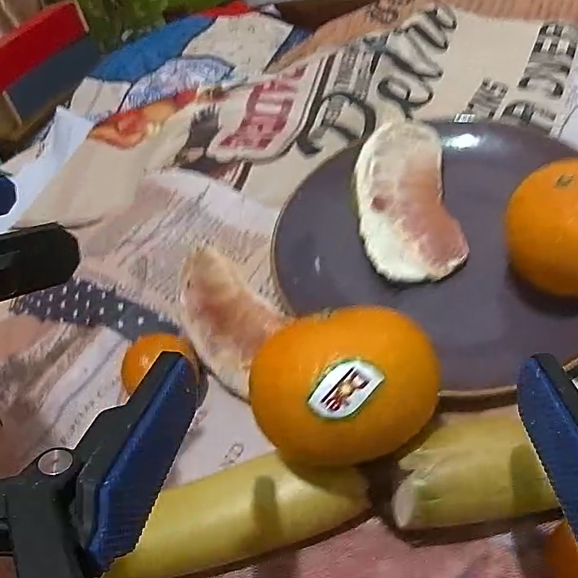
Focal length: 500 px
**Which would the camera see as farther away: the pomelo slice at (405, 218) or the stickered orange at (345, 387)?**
the pomelo slice

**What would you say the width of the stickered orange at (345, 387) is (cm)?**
5.9 centimetres

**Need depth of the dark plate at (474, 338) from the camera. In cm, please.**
22.3 centimetres

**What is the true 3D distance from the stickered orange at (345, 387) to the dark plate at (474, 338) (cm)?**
10.8 centimetres

